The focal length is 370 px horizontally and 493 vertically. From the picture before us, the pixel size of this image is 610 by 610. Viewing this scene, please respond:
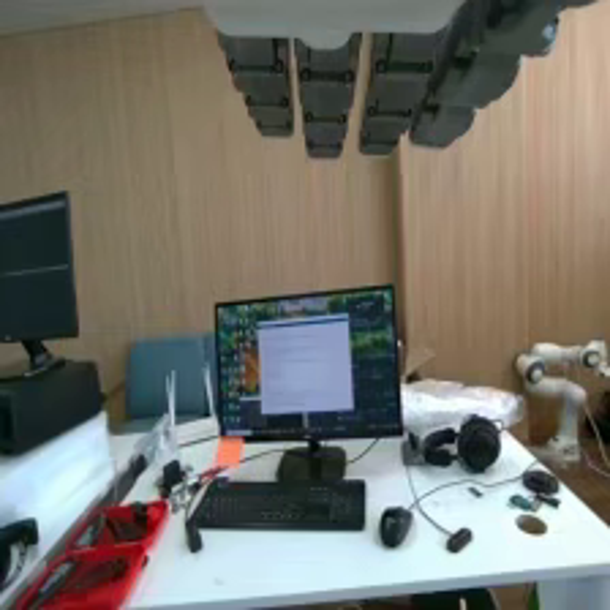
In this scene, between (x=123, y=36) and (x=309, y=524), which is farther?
(x=123, y=36)

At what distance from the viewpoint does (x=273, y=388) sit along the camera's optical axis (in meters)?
1.11

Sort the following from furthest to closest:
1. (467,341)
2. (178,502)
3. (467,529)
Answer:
1. (467,341)
2. (178,502)
3. (467,529)

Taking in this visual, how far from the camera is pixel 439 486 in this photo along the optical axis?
3.223 ft

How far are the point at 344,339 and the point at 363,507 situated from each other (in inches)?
13.68

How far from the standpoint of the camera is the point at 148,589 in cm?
77.0

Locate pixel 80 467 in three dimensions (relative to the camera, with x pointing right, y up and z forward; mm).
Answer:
(-732, -394, 1184)

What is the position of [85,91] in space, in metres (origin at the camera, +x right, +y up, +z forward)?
(-1.696, 1.218, 2.811)

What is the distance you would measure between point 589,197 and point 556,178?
0.867 feet

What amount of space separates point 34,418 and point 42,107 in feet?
8.42

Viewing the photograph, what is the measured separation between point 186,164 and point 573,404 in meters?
2.99

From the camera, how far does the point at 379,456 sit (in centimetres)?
114.6

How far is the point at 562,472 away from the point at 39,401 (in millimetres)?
2938

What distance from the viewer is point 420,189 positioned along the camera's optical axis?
8.385 feet

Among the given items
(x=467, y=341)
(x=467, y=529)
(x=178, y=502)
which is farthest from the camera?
(x=467, y=341)

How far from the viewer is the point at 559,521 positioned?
2.697ft

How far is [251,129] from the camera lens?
9.107ft

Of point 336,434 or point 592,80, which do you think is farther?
point 592,80

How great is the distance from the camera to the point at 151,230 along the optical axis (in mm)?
2860

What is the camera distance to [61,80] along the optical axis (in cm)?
281.3

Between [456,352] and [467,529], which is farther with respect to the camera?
[456,352]

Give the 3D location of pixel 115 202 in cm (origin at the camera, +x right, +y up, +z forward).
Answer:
(-148.7, 58.6, 285.6)

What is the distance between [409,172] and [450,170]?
0.912 feet
